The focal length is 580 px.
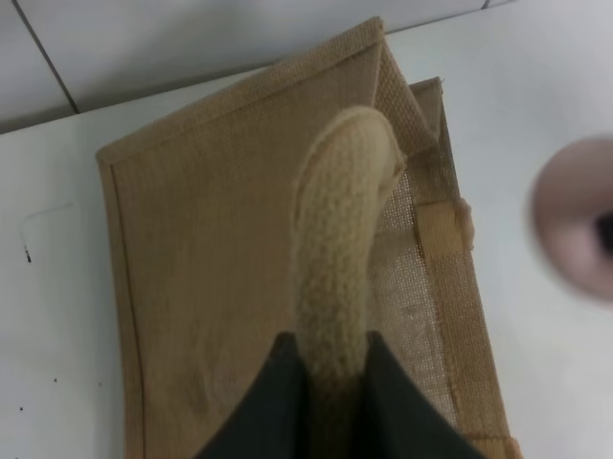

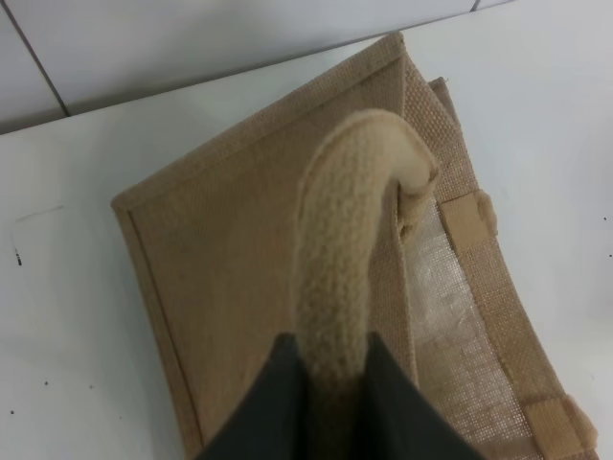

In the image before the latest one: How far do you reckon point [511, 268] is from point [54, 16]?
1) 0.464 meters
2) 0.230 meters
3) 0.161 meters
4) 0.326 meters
4)
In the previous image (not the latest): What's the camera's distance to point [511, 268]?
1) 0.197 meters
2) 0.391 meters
2)
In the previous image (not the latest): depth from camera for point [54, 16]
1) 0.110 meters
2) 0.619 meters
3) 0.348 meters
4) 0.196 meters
3)
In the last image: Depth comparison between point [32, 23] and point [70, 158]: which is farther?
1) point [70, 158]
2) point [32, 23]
1)
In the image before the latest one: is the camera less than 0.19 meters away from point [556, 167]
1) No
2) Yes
1)
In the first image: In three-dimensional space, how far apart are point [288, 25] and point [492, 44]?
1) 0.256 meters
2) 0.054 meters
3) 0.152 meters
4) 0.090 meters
3)
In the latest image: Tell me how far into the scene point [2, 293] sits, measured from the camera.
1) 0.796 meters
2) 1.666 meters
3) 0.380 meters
3)
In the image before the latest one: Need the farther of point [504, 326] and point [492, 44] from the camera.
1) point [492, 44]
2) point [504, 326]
1)
